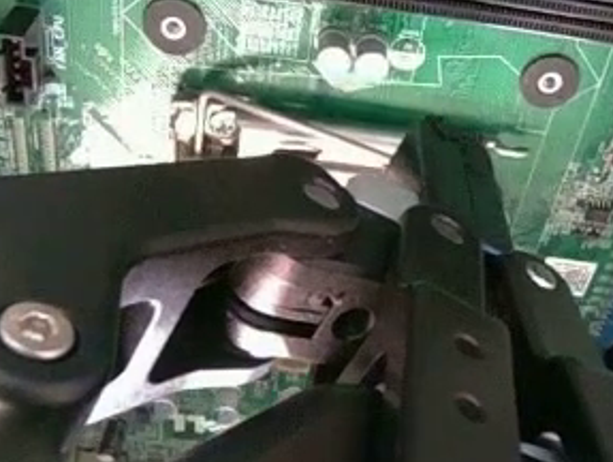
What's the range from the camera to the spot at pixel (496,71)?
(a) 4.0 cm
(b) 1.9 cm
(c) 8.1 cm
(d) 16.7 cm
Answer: (d)
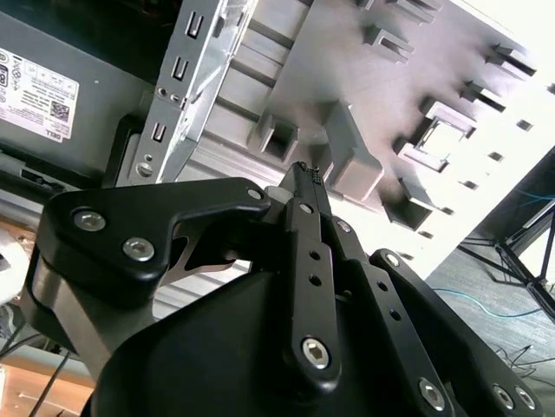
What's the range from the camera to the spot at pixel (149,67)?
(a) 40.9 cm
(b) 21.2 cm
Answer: (b)
